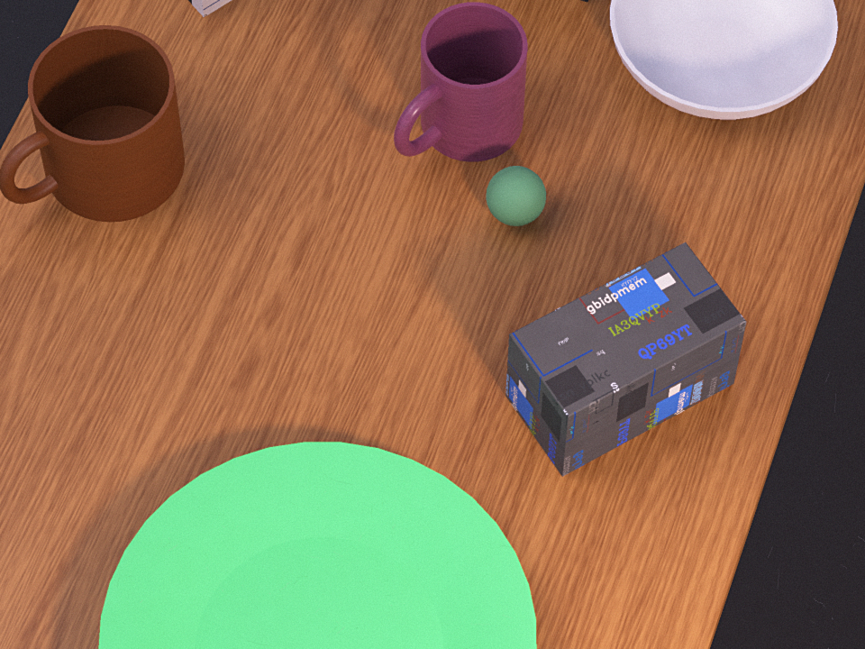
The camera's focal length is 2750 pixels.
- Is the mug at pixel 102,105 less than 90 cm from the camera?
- No
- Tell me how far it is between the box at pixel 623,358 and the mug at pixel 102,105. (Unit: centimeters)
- 41 cm
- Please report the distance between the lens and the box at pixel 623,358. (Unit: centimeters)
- 163 cm
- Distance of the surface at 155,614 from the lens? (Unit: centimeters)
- 161 cm
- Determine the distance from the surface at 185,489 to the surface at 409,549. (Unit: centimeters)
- 14 cm
